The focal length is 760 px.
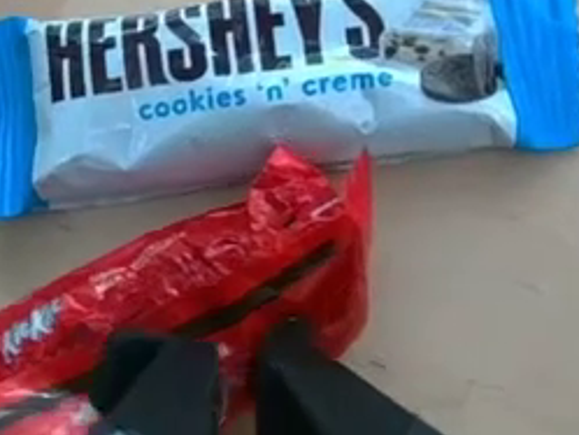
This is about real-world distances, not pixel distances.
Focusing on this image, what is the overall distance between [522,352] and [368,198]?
1.30 inches

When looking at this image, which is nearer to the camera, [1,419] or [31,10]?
[1,419]

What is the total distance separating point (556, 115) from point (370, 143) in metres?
0.026

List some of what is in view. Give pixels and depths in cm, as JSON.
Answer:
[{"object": "red candy bar", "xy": [61, 338], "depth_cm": 10.4}]

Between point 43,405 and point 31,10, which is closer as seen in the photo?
point 43,405

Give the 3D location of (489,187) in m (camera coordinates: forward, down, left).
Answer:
(0.120, -0.005, -0.030)

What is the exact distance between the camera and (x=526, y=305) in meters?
0.119

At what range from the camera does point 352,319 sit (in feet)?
0.363

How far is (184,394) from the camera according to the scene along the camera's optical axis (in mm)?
79

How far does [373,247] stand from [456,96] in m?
0.025

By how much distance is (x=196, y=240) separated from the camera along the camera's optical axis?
0.352 feet

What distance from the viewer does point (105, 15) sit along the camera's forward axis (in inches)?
4.81

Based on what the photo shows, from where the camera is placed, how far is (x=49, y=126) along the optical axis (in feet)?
0.364

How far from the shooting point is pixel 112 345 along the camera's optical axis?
10.1cm

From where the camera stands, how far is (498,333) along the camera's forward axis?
0.118 meters

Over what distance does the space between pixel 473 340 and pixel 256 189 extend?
0.131ft

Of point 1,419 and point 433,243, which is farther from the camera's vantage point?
point 433,243

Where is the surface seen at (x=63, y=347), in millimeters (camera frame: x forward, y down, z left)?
(103, 18, 32)
